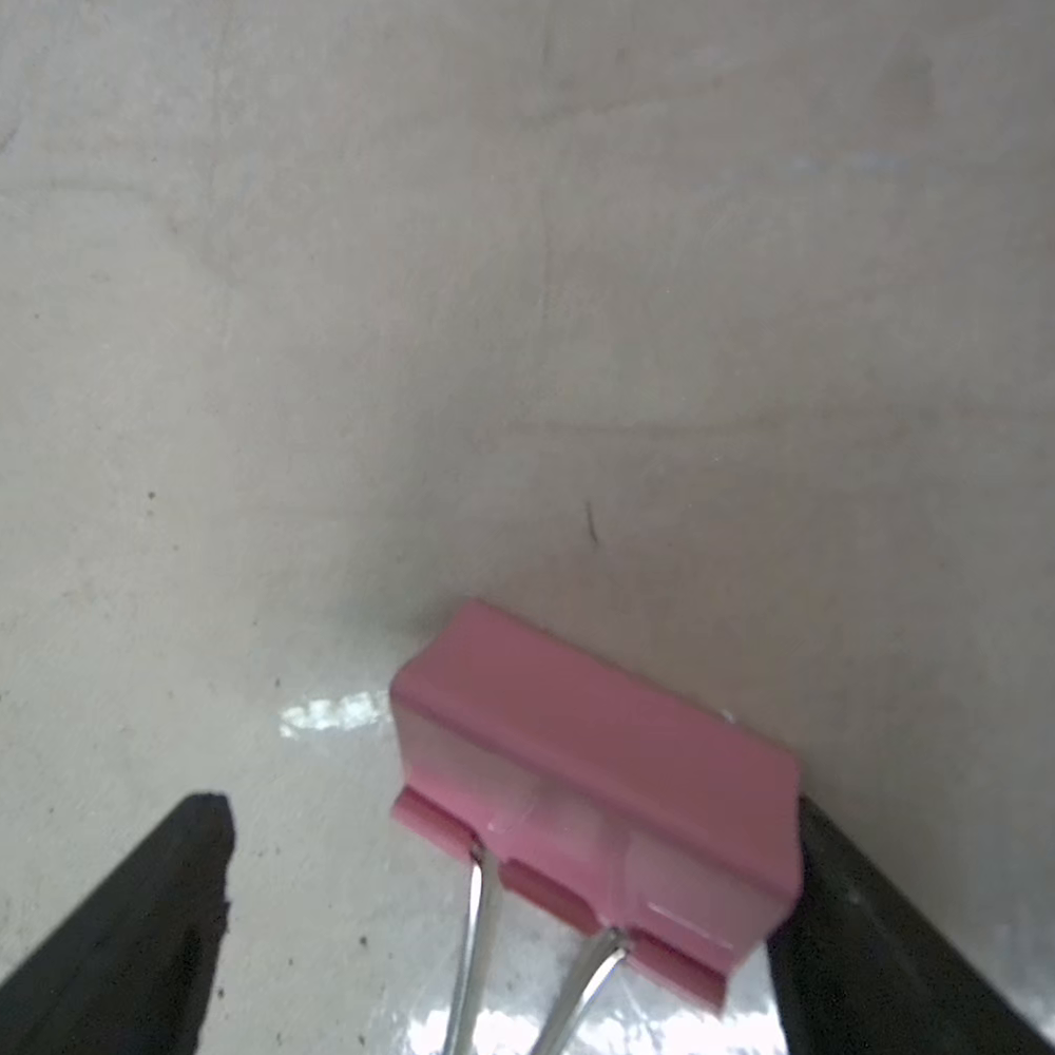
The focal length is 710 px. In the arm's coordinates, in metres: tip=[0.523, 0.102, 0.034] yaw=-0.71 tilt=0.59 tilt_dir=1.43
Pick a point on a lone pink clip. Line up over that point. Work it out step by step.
Lone pink clip: at (599, 777)
Where the gripper would land: (510, 829)
Error right in the image ≈ 0.014 m
Error up in the image ≈ 0.011 m
Image right, in the arm's axes = (cos(yaw), sin(yaw)) = (cos(-0.71), sin(-0.71)) = (0.758, -0.652)
Image up, in the arm's axes = (-sin(yaw), cos(yaw)) = (0.652, 0.758)
Move = error right × image right + error up × image up = 0.014 × (0.758, -0.652) + 0.011 × (0.652, 0.758) = (0.018, -0.001) m
Goal = tip + move = (0.523, 0.102) + (0.018, -0.001) = (0.541, 0.101) m
Distance to move = √(0.018² + (-0.001)²) = 0.018 m
Already lined up (within 0.02 m)? 0.018 < 0.02, so yes
